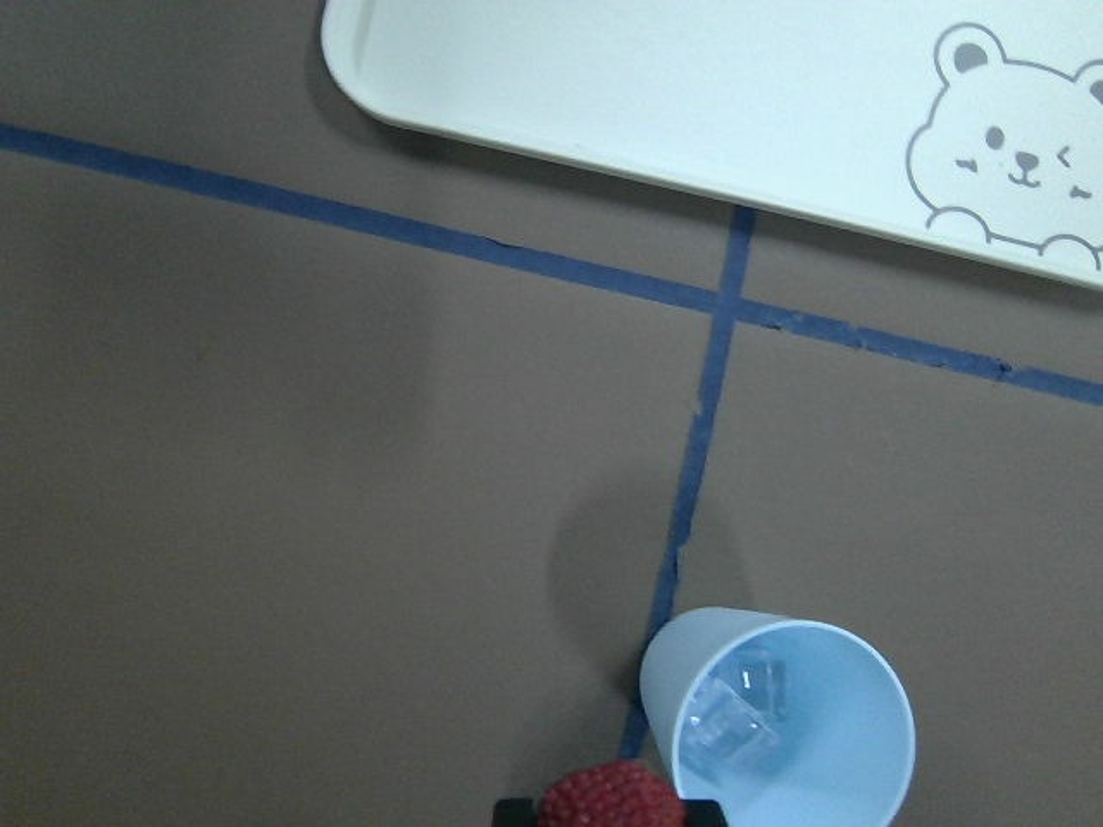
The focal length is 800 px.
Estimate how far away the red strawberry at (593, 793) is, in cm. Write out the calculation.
True span ≈ 2.4 cm
Edge pixels: (545, 793), (674, 793)
Apparent span = 674 − 545 = 129 px
Distance = focal length × true span ÷ apparent span = 800 × 2.4 ÷ 129 = 14.9 cm
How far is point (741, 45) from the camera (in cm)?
33.6
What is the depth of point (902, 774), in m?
0.244
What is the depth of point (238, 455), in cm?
30.2
